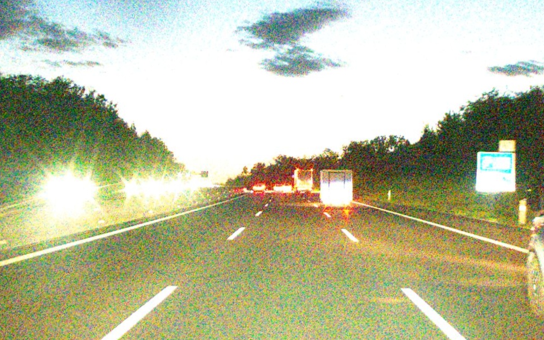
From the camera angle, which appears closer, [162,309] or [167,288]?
[162,309]

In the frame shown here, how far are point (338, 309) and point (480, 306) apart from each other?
6.32 ft

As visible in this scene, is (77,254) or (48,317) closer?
(48,317)

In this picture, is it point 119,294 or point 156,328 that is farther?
point 119,294

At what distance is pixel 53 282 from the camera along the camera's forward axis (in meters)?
13.9

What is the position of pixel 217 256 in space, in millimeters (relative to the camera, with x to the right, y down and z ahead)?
(-1130, 1723, 18626)

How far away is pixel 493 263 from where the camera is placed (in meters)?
17.3

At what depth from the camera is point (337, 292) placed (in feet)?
41.2

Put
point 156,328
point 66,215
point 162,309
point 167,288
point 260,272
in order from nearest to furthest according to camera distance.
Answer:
1. point 156,328
2. point 162,309
3. point 167,288
4. point 260,272
5. point 66,215

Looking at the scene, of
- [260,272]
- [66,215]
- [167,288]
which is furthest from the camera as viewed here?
[66,215]

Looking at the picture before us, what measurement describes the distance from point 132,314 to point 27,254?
9.36 meters

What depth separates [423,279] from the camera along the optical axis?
14313mm

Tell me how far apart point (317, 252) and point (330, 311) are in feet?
29.9

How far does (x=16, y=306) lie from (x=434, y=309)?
5.19 meters

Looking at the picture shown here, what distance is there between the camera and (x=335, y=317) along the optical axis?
10279mm

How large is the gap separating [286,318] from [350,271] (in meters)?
5.66

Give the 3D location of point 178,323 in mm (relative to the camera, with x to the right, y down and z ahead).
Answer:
(-1022, 1619, 9899)

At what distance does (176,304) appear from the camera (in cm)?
1122

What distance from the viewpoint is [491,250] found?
2067 cm

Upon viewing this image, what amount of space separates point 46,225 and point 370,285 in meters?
13.2

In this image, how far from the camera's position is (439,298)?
12.1m

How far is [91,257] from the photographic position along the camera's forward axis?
1802 cm

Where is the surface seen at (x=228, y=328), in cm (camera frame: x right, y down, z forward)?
(-46, 160, 953)
